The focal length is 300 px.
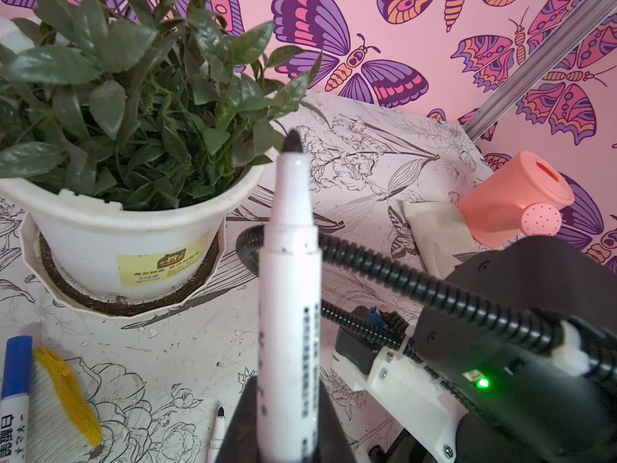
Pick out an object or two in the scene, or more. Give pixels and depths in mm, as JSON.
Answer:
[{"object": "potted plant", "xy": [114, 116], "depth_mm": 111}, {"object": "pen", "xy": [290, 278], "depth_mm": 56}]

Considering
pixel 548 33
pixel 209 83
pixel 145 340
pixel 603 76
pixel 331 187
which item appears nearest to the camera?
pixel 209 83

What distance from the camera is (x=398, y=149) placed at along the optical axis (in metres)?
0.57

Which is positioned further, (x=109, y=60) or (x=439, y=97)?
(x=439, y=97)

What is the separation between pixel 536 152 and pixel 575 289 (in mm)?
705

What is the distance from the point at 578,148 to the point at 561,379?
27.09 inches

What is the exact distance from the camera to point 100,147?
12.5 centimetres

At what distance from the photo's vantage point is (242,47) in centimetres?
13.9

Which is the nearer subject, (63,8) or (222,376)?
(63,8)

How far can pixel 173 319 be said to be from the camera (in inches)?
9.93

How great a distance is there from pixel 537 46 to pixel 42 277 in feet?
2.87

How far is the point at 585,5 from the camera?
582 millimetres

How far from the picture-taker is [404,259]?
1.382 feet

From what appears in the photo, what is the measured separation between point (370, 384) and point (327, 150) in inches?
13.50

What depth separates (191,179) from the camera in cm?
18.0

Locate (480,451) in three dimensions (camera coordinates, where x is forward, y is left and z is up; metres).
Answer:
(0.178, -0.094, -0.114)

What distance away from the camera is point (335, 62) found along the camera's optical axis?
0.54 m

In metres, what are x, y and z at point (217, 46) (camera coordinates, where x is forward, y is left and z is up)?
(0.145, 0.046, 0.086)
